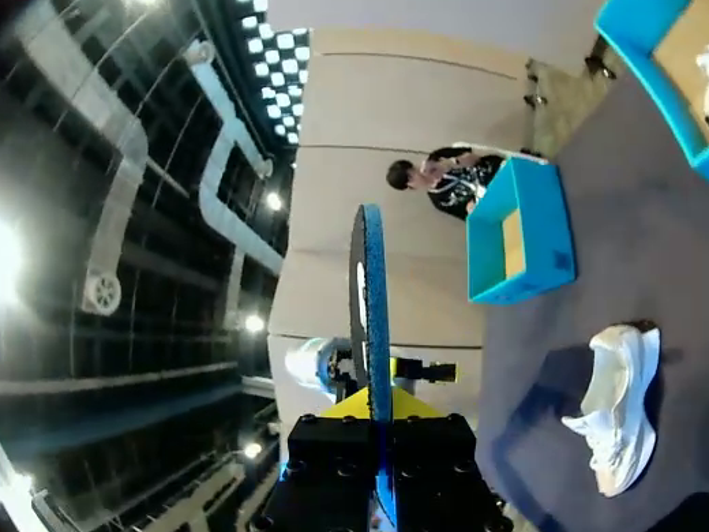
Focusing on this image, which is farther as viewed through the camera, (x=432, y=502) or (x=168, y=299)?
(x=168, y=299)

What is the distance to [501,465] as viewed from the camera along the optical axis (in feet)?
2.165

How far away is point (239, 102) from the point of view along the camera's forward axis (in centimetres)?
501.3

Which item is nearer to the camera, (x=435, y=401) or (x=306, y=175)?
(x=435, y=401)

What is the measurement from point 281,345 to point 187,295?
13.330ft

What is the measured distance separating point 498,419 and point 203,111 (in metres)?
6.024

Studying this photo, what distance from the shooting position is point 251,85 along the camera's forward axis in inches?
182.47

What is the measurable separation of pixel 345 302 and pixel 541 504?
5.366 ft

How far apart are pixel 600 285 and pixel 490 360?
0.601m

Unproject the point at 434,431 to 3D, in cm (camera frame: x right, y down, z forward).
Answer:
(2.3, 5.0, 7.4)

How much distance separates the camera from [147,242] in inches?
149.52

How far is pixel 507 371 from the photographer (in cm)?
77.0

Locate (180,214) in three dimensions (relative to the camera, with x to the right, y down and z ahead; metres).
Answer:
(-3.158, -0.952, 4.461)

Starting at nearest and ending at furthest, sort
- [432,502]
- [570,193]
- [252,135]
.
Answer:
[432,502] < [570,193] < [252,135]

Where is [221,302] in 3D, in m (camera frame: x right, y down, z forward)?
(-2.930, 0.749, 5.794)

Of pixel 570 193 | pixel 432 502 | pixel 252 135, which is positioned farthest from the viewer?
pixel 252 135

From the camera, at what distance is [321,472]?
66 mm

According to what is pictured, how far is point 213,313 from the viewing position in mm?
5573

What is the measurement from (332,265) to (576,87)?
2178 mm

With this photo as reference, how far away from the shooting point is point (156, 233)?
3.942 metres

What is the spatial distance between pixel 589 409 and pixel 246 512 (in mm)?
7731

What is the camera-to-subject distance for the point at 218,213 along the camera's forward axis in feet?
17.218
